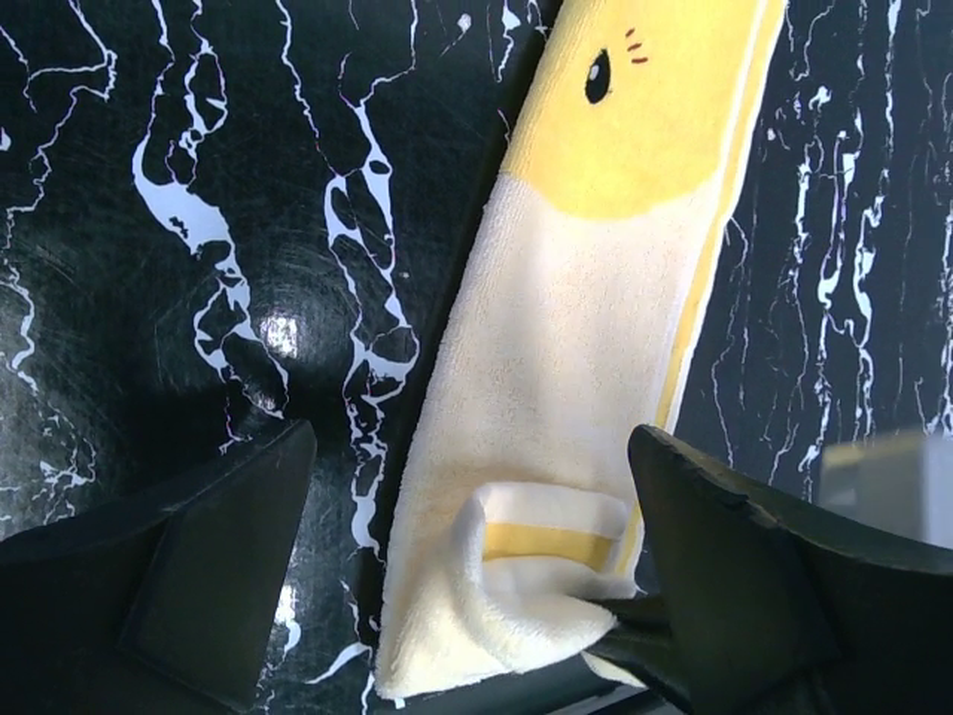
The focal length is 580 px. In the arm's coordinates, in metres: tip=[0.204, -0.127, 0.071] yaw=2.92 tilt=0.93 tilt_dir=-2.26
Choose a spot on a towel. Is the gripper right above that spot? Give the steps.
Towel: pixel (577, 313)
Where the gripper would land: (376, 406)
Offset right in the image ~ 0.084 m
Offset up in the image ~ 0.034 m
Image right, in the arm's axes = (cos(yaw), sin(yaw)) = (cos(2.92), sin(2.92)) = (-0.976, 0.220)
Image up, in the arm's axes = (-sin(yaw), cos(yaw)) = (-0.220, -0.976)
Move = offset right * image right + offset up * image up = 0.084 * (-0.976, 0.220) + 0.034 * (-0.220, -0.976) = (-0.089, -0.015) m
Goal = tip + move = (0.204, -0.127) + (-0.089, -0.015) = (0.115, -0.142) m
Distance to move = sqrt((-0.089)**2 + (-0.015)**2) = 0.090 m
Lined up (within 0.02 m)? 0.090 >= 0.02, so no
